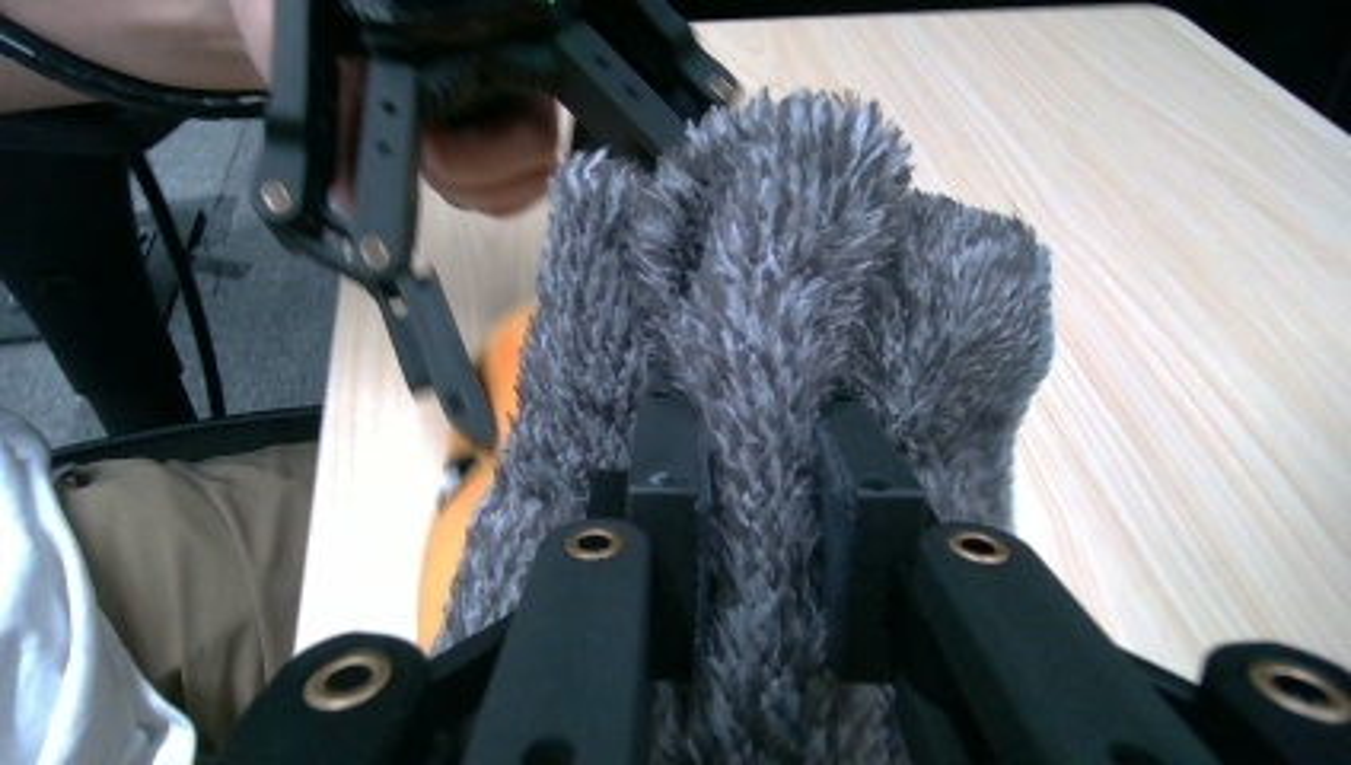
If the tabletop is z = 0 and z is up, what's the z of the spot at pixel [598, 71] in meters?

0.140 metres.

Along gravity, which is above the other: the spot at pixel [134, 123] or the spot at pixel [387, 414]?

The spot at pixel [134, 123].

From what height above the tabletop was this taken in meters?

0.225 metres.

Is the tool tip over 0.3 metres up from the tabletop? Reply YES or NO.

NO.

